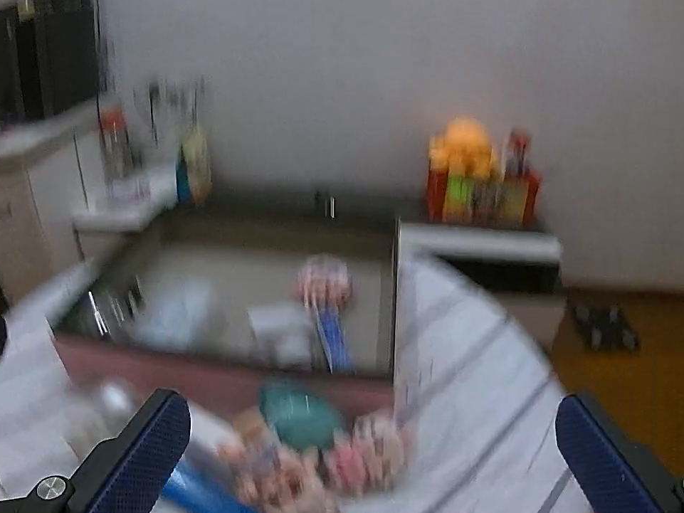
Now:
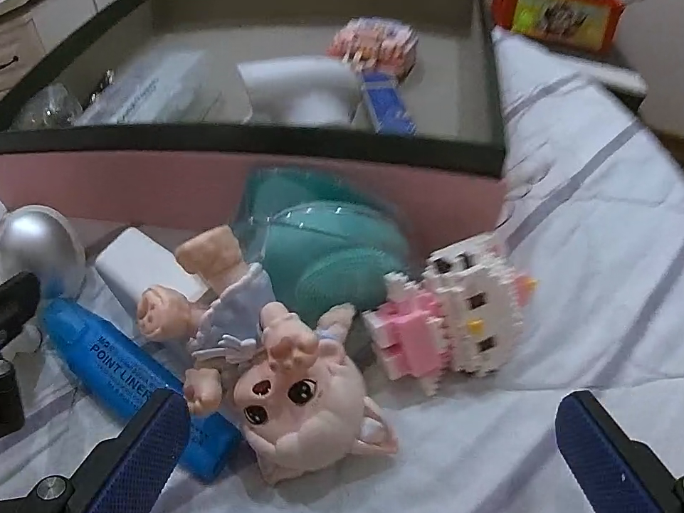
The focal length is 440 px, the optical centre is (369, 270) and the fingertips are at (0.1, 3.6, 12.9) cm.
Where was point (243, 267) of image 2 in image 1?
[266, 431]
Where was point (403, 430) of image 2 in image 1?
out of view
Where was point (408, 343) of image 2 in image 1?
[346, 469]
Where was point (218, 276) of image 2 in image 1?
[255, 436]
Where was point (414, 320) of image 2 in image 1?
[349, 458]
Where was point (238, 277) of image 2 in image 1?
[264, 436]
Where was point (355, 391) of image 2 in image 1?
[321, 489]
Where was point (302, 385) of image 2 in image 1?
[296, 484]
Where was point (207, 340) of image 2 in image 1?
[252, 465]
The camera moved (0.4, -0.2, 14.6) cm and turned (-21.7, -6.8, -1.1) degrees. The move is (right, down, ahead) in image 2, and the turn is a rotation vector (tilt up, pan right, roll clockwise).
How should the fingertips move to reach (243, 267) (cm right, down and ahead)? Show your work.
Same point in image 1: (266, 431)
Lens distortion: too large to triangulate
Depth by eye ~ 11.8 cm
Right of the camera = (x - centre x) * depth / focal length = (243 - 369) * 11.8 / 440 = -3.4 cm
Down from the camera = (y - centre y) * depth / focal length = (267 - 270) * 11.8 / 440 = -0.1 cm
Offset = (right, down, depth) - fingertips = (-3.4, -0.1, 11.8) - (0.1, 3.6, 12.9) = (-3.5, -3.7, -1.1) cm
Would the fingertips close on that exact spot? no
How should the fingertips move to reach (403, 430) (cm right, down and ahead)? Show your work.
Same point in image 1: out of view, so can't triangulate
Depth by eye ~ 13.6 cm
Right of the camera ~ 1.1 cm
Down from the camera ~ 5.2 cm
Offset = (right, down, depth) - fingertips = (1.1, 5.2, 13.6) - (0.1, 3.6, 12.9) = (1.0, 1.6, 0.7) cm
Would the fingertips close on that exact spot? maybe
